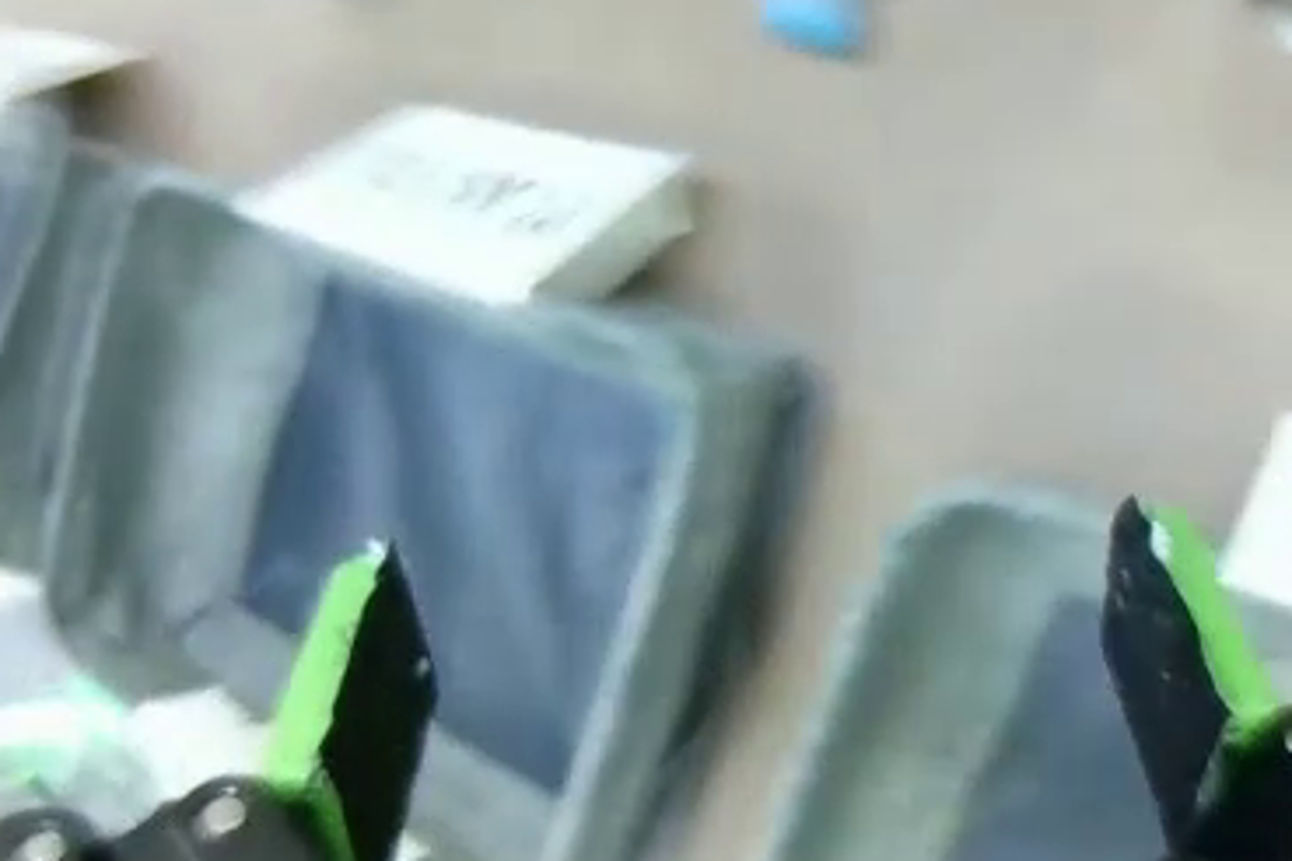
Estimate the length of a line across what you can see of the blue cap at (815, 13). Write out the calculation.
Real size ≈ 4.1 cm
Opposite edges: (757, 2), (867, 24)
Size in pixels = sqrt((867 - 757)^2 + (24 - 2)^2) = 112 px
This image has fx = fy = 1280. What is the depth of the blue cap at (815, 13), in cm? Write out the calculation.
Distance = focal length * real size / size in pixels = 1280 * 4.1 / 112 = 46.9 cm
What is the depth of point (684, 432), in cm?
37.1
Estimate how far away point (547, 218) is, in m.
0.430
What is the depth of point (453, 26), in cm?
56.0
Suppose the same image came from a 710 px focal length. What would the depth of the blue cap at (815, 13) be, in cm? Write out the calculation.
Distance = focal length * real size / size in pixels = 710 * 4.1 / 112 = 26.0 cm
